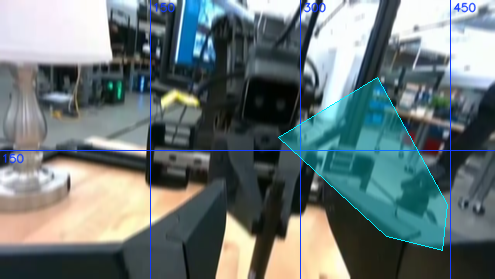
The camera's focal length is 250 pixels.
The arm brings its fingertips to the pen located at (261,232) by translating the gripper 4 millimetres to the left, 32 millimetres down and 8 millimetres forward.
